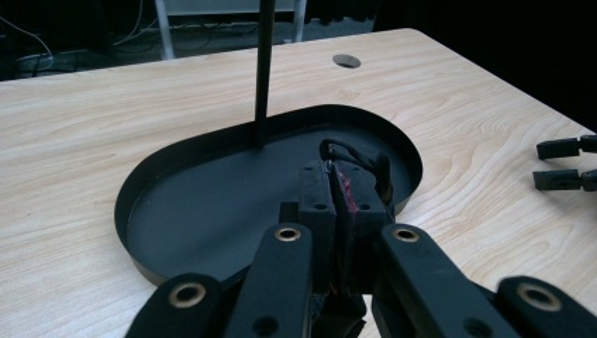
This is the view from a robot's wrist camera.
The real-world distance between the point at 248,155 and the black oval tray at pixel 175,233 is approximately 112 mm.
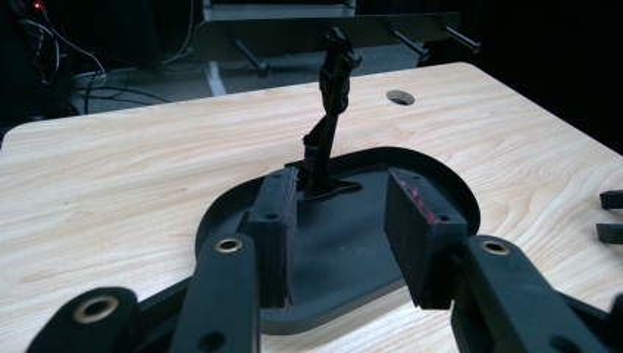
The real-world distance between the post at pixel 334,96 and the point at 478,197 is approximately 258 mm.
